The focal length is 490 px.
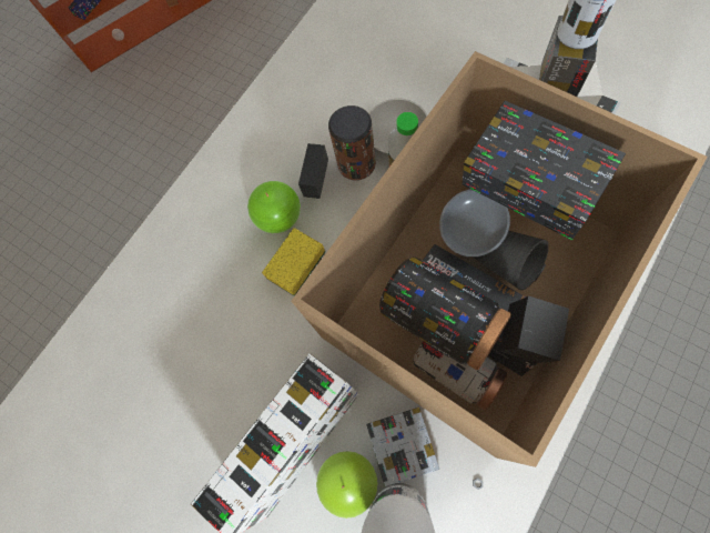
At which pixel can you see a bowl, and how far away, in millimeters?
(474, 223), 688 millimeters

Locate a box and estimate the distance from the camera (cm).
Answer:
[402, 446], 66.9 cm

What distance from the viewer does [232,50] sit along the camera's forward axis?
185.4 centimetres

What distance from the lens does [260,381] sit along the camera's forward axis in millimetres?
745

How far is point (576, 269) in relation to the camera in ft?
2.47

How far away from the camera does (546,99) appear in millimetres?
622

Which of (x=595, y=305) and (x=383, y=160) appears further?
(x=383, y=160)

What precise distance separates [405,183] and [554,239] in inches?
10.83

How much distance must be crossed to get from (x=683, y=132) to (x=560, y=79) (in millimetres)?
277

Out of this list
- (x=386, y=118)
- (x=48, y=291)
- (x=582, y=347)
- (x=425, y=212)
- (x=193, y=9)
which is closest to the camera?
(x=582, y=347)

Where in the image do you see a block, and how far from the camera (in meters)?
[535,330], 0.584 meters

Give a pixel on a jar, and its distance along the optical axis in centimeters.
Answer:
(462, 375), 65.5 centimeters

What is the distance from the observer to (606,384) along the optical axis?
4.416ft

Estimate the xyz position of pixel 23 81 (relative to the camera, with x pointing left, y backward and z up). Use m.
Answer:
(1.281, -1.903, 0.714)

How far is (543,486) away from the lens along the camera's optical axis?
662mm

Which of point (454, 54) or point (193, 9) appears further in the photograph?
point (193, 9)

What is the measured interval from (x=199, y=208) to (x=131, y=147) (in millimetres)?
1094

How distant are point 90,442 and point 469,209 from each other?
65.8 cm

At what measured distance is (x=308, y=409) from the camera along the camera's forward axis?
0.56m

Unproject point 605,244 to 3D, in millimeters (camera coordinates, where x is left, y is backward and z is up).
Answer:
(-386, -760, 33)

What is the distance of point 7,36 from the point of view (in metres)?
1.99
